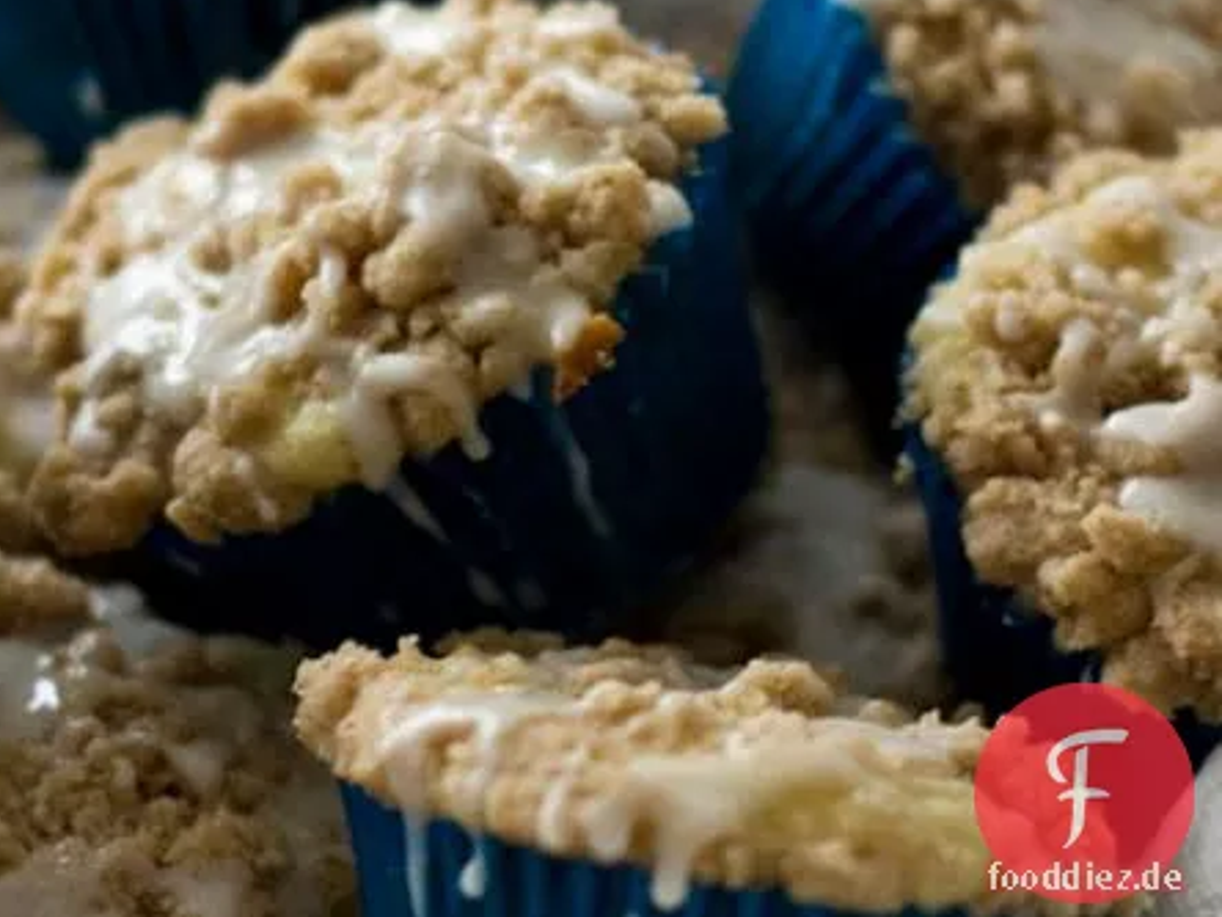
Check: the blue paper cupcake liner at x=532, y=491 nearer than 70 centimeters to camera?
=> yes
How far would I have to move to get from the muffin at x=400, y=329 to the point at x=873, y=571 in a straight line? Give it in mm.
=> around 75 millimeters
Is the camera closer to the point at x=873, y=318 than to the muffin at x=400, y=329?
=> no
